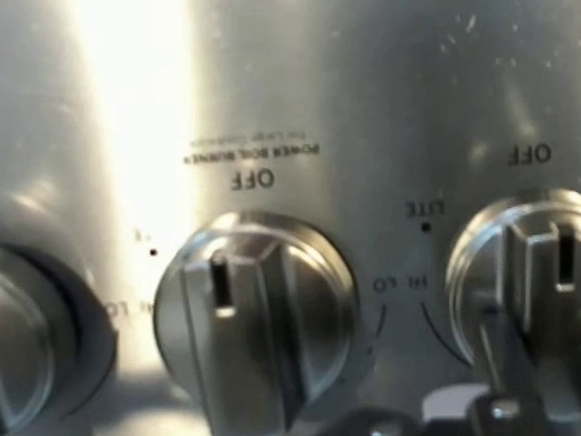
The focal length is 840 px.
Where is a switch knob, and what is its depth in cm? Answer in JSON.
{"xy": [254, 293], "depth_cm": 15.3}
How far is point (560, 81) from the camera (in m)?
0.182
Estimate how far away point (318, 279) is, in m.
0.169
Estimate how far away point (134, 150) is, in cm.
18.2
